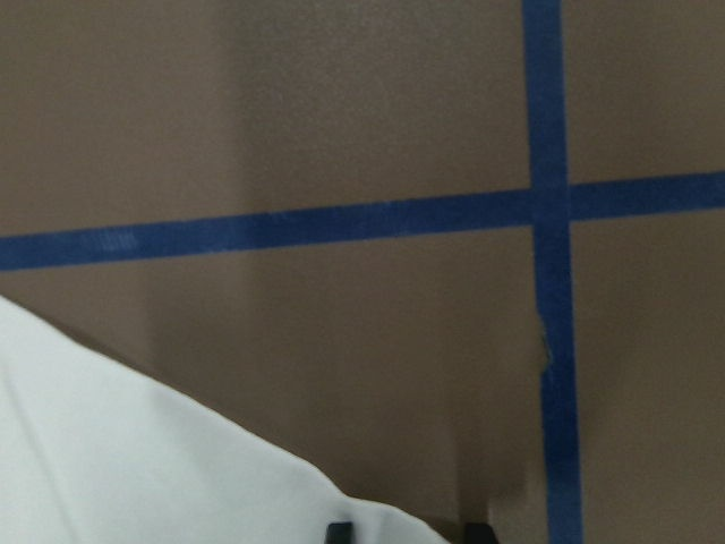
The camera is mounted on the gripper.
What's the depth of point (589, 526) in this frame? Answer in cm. 15.4cm
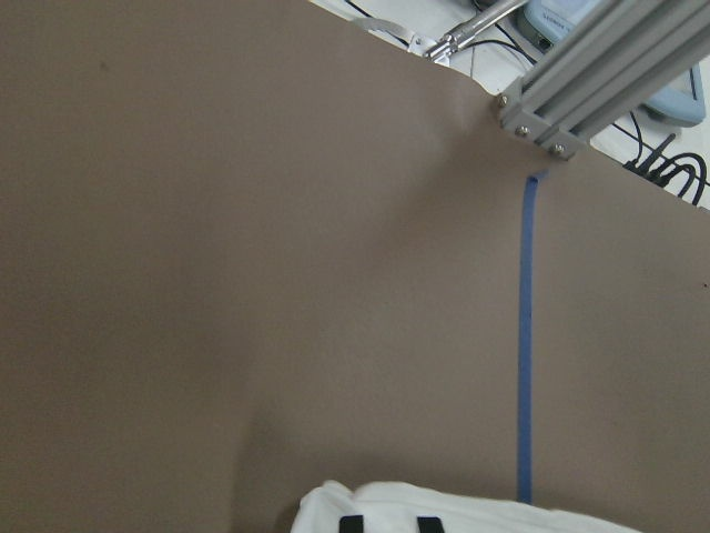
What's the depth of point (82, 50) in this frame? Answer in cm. 26.6cm
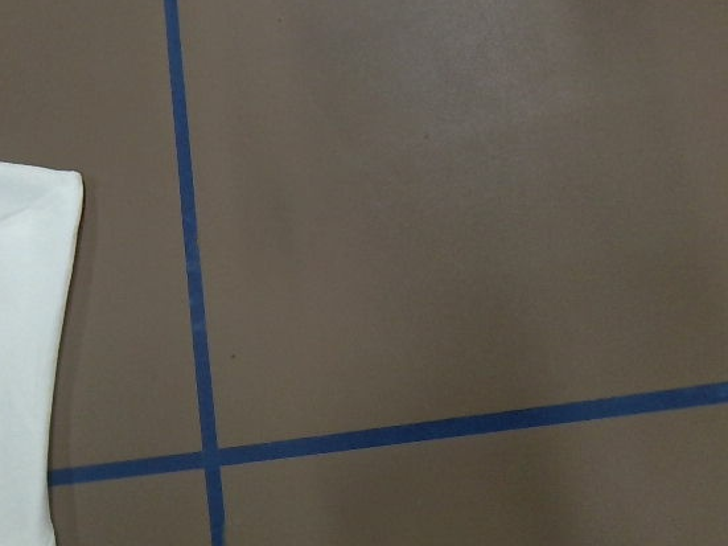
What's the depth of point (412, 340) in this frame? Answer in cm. 34.5cm
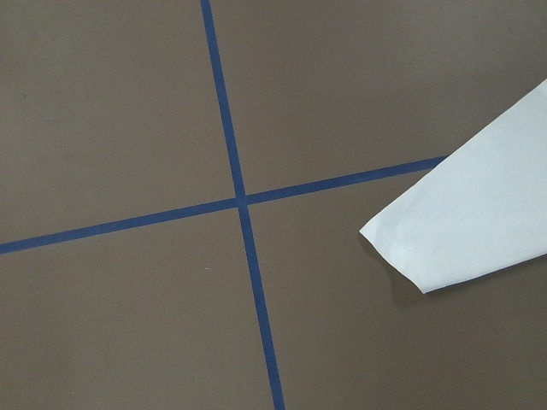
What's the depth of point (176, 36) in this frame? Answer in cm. 42.8cm
